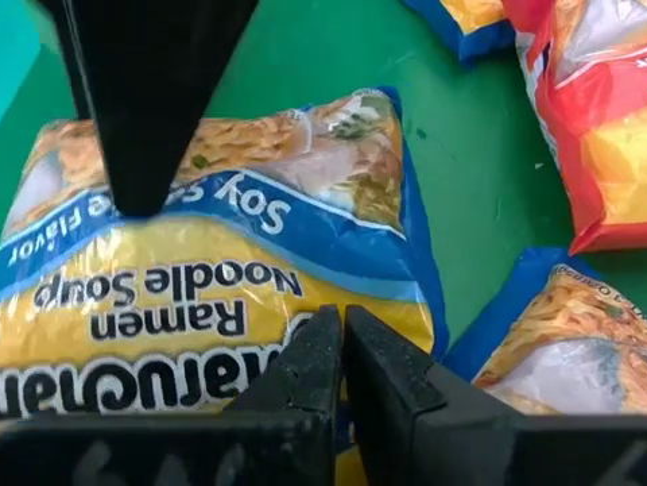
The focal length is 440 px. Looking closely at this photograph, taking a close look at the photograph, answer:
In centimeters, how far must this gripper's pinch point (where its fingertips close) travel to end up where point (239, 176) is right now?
4.5

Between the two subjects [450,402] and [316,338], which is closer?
[450,402]

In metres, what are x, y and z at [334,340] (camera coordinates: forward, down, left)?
(0.084, 0.019, -0.002)

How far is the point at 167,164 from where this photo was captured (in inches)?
3.81

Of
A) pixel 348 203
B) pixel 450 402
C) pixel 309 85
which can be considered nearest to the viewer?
pixel 450 402

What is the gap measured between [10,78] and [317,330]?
16.4 cm

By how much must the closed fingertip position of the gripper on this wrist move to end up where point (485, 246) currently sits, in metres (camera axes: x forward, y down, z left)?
(0.015, -0.019, -0.041)

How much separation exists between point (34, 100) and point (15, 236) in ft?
0.265

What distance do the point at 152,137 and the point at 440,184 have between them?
83 millimetres

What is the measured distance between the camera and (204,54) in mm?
86

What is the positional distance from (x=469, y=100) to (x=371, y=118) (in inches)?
1.70

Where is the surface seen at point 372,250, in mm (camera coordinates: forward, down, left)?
(107, 2, -12)

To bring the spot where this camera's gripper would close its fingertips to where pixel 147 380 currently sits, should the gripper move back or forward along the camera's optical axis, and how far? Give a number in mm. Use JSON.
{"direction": "back", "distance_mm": 18}

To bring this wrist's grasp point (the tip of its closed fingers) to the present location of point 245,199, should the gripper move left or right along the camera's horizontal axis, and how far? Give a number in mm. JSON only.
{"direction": "left", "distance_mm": 24}

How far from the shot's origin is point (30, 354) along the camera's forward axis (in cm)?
9.1

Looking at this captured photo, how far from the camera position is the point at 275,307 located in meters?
0.098

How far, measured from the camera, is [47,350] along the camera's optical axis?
0.298 feet

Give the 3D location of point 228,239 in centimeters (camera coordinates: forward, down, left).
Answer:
(10.2, -0.1, 2.3)

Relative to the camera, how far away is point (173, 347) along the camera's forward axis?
0.305 ft

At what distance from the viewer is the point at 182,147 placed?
96 mm

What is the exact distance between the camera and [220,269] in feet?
0.325

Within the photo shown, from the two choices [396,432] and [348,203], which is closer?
[396,432]

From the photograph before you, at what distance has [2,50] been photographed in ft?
0.557

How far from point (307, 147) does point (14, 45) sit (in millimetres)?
144

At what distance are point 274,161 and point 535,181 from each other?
7.9 cm

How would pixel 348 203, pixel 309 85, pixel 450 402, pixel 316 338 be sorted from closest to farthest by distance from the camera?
pixel 450 402, pixel 316 338, pixel 348 203, pixel 309 85

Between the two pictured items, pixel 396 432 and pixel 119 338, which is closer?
pixel 396 432
